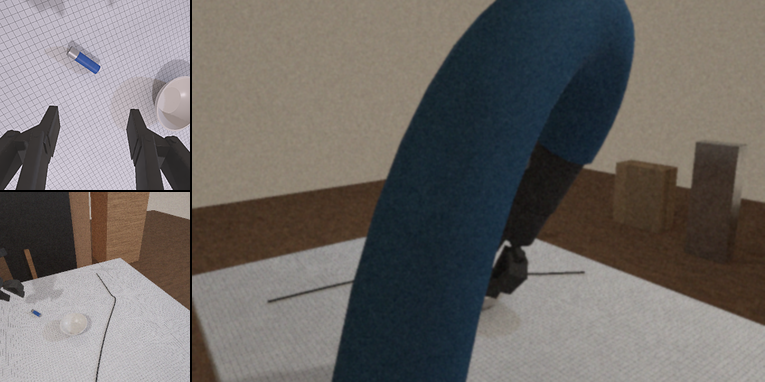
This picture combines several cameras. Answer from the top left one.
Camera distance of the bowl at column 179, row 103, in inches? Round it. Maybe 12 inches.
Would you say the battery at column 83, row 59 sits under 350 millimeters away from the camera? yes
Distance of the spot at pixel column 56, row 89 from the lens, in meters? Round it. The spot at pixel column 56, row 89 sits about 0.25 meters away.
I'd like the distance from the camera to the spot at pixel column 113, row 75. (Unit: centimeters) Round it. Roughly 27 centimeters from the viewpoint.
